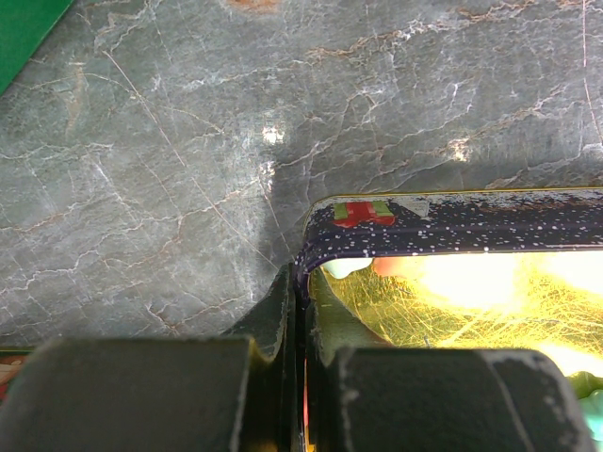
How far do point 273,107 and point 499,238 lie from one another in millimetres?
87

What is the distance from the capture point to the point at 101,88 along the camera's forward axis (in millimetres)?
136

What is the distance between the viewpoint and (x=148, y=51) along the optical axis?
0.131 meters

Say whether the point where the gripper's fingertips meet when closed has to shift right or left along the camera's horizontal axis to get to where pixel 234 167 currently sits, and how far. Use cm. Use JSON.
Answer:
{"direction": "left", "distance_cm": 2.7}

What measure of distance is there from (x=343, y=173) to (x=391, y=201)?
0.93 inches

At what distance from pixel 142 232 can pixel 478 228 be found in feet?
0.422

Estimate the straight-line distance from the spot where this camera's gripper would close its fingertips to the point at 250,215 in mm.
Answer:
32

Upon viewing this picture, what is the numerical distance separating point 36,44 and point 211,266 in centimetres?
10.2

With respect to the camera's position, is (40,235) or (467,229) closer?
(467,229)

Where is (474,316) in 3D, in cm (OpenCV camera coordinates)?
(7.2, 3.8, 15.7)

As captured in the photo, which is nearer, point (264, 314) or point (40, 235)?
point (264, 314)

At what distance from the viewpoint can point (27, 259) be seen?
0.536 feet

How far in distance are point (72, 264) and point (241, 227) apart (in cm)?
8.0

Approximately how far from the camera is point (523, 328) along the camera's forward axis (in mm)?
157

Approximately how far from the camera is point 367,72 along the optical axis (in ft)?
0.424

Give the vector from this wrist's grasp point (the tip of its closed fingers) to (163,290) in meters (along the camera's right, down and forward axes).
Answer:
(-0.063, 0.010, 0.016)

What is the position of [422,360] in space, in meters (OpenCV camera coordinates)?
(0.010, 0.012, 0.033)

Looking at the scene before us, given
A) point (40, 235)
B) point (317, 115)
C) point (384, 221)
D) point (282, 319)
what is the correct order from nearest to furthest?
point (282, 319), point (384, 221), point (317, 115), point (40, 235)

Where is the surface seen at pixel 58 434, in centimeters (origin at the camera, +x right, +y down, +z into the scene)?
(-2.0, 1.6, 2.9)

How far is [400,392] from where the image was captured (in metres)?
0.031

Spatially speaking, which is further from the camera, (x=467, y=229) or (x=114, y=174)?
(x=114, y=174)

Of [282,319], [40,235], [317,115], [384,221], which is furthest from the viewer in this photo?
[40,235]

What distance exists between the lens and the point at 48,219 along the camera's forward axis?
0.512 feet

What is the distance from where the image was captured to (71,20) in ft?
0.421

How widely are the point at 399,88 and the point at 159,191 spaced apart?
10.0 centimetres

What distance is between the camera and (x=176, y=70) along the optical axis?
0.132m

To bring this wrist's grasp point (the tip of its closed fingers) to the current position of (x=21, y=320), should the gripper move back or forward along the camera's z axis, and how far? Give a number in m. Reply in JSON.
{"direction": "forward", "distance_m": 0.026}
